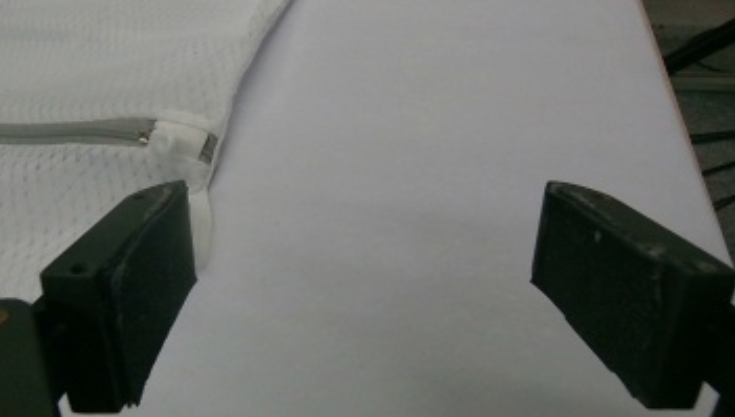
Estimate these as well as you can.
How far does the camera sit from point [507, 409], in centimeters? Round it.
13 centimeters

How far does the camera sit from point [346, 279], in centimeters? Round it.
16 centimeters

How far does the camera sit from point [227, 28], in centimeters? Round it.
30 centimeters

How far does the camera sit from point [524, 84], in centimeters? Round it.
22 centimeters

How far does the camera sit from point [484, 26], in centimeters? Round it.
26 centimeters

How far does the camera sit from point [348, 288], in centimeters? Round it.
16 centimeters

